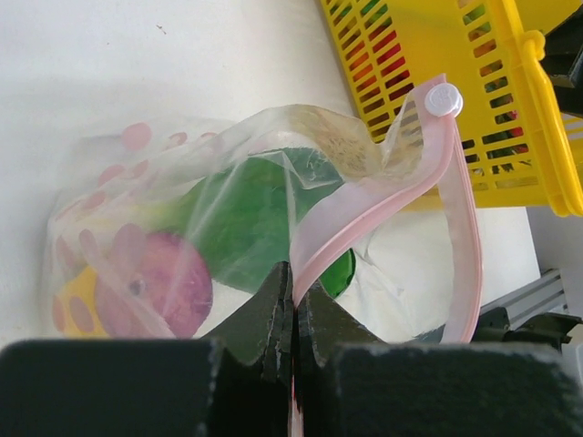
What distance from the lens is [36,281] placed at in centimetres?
30.5

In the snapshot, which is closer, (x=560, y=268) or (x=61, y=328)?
(x=61, y=328)

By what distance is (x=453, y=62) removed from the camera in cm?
34.4

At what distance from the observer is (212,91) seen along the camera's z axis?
1.295 ft

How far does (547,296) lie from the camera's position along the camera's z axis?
2.420ft

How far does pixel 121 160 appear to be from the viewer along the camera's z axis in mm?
330

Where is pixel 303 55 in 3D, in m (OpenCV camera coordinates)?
(0.012, -0.187, 0.455)

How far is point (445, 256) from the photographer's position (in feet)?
1.91

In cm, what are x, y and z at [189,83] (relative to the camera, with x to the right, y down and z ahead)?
(-10.1, -13.0, 38.2)

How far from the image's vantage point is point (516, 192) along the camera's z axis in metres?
0.35

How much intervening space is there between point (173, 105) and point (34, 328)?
0.725 feet

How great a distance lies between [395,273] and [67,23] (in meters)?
0.44

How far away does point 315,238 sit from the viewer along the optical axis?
12.0 cm

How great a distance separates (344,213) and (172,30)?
338 millimetres

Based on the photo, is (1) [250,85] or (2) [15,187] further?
(1) [250,85]

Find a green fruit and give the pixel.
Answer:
(260,218)

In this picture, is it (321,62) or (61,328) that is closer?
(61,328)

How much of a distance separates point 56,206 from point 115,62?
0.14 meters
